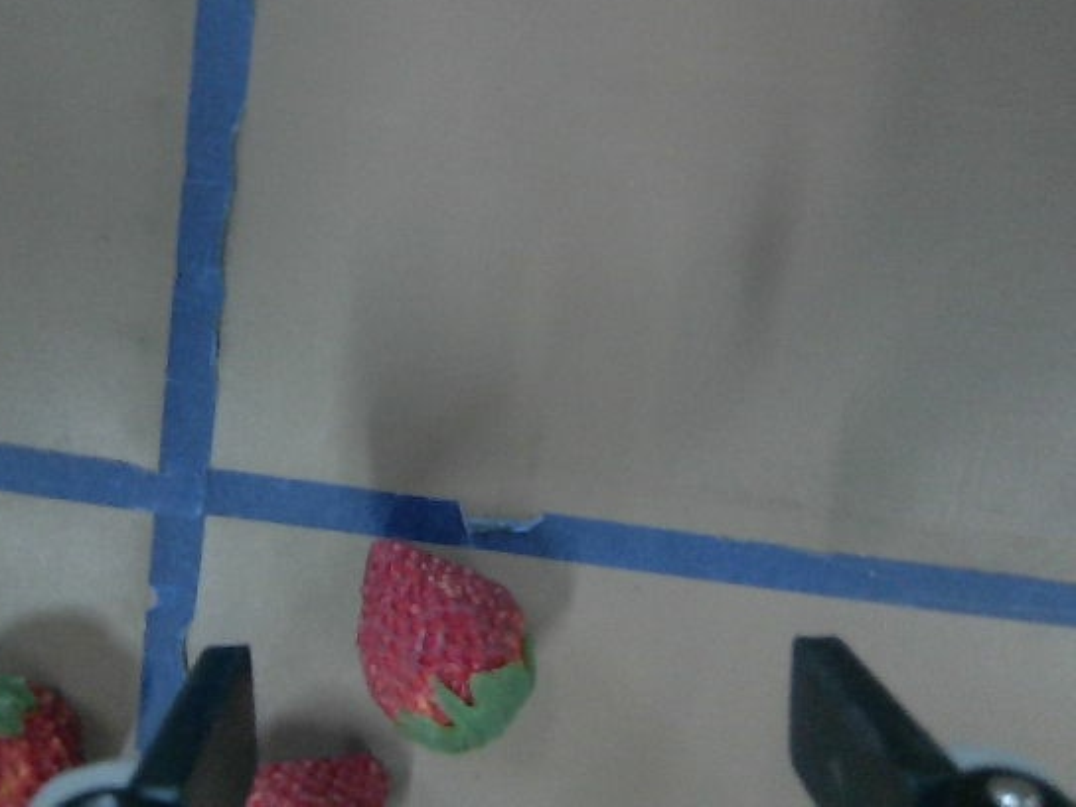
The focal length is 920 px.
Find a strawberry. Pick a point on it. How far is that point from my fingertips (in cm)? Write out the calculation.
Where the fingertips would meet: pixel (516, 666), depth ≈ 16.0 cm
Strawberry: pixel (441, 640), depth ≈ 15.7 cm
Ahead = object depth − fingertip depth = 15.7 − 16.0 = -0.3 cm
Right of the fingertips ≈ -1.3 cm
Down from the fingertips ≈ -0.6 cm
Total distance = √(ahead² + right² + down²) = √((-0.3)² + (-1.3)² + (-0.6)²) = 1.5 cm
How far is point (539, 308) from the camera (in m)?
0.169
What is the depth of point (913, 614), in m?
0.184
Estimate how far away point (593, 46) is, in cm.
15.8
